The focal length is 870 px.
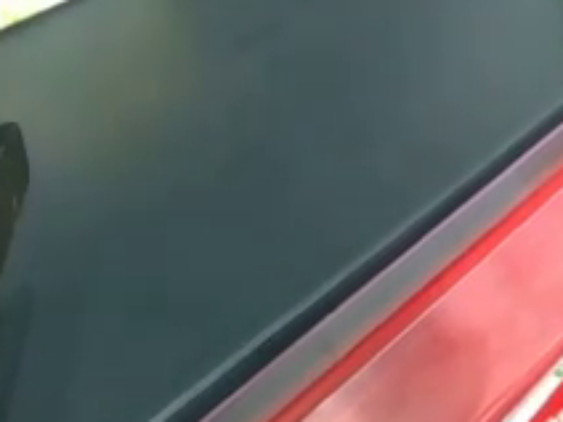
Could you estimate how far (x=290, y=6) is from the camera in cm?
25.1

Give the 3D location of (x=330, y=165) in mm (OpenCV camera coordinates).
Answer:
(12, -10, 201)

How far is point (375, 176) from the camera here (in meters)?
0.199

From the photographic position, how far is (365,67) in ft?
0.750

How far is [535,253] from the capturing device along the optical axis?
204 millimetres

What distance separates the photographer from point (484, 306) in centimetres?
19.4

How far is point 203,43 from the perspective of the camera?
237mm

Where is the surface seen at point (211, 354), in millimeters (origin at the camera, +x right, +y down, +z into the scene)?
(-13, 27, 163)

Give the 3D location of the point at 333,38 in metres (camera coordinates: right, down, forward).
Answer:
(0.014, -0.047, 0.238)

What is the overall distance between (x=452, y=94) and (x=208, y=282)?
8.5 cm

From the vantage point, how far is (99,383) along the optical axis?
0.158 metres

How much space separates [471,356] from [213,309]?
0.063m

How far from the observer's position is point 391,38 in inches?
9.37

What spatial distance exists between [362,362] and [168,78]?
9.5 cm

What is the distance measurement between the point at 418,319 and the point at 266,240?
0.036 m

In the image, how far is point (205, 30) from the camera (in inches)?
9.50

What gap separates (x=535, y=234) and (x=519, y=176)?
0.047ft
